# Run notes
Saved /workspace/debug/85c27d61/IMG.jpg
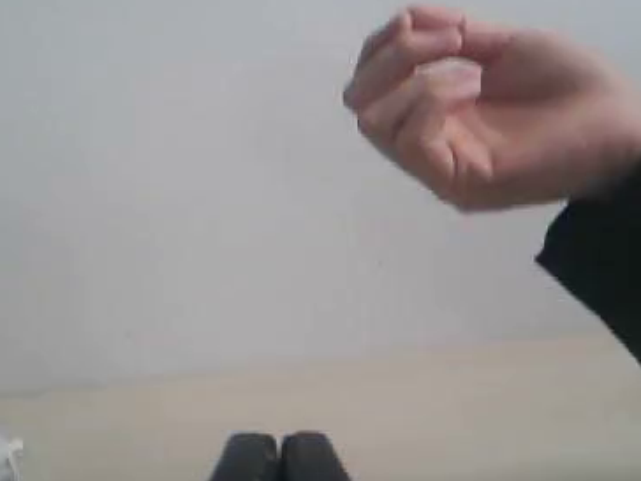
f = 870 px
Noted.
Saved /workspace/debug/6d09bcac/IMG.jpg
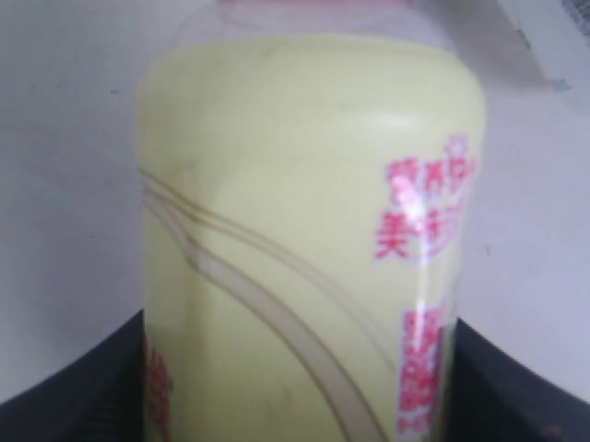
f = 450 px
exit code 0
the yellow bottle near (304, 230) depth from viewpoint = 7.0 cm
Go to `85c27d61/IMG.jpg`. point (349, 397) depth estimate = 67.9 cm
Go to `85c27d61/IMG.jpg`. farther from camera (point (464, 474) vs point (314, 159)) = point (314, 159)
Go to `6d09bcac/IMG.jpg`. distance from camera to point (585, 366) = 18.6 cm
